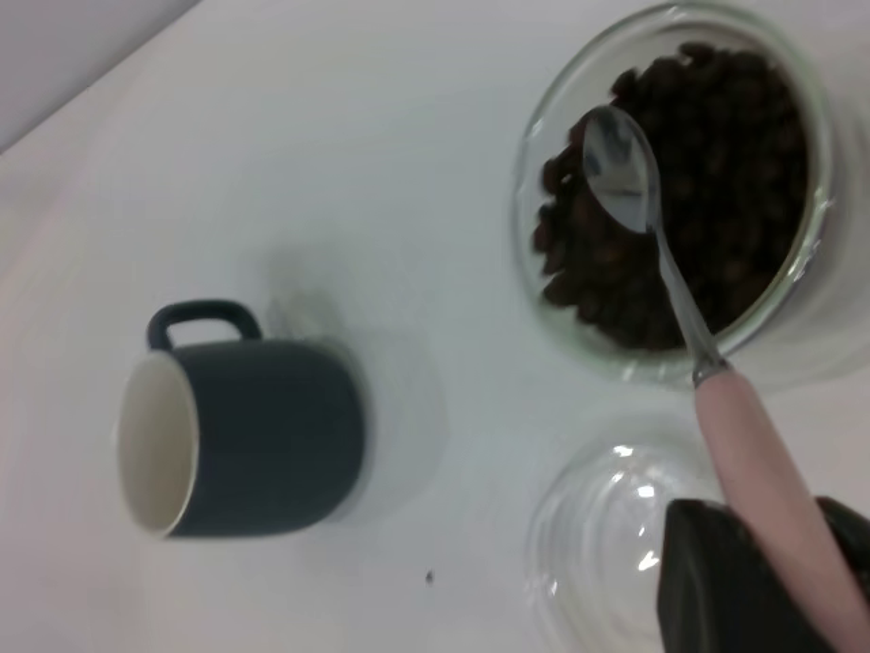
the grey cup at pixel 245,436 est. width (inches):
4.4
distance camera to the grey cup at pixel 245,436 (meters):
0.339
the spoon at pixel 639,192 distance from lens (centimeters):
20.5
